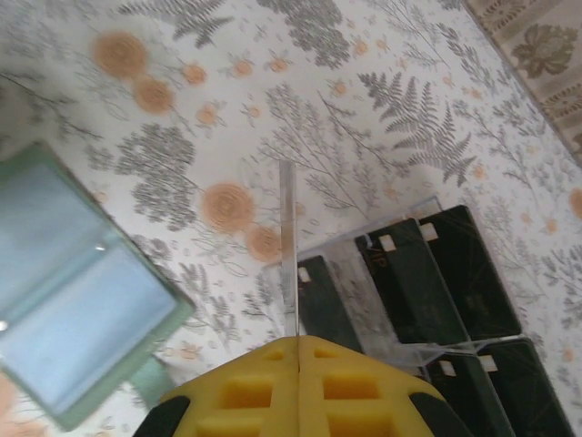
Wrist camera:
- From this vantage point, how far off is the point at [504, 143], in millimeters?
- 411 millimeters
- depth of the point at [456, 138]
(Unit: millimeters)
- 385 millimeters
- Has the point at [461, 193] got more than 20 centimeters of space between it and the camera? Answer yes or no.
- yes
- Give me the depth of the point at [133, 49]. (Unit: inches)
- 11.1 inches
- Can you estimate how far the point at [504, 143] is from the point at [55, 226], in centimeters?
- 45.2 centimeters
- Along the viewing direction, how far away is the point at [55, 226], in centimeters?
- 23.9 centimeters
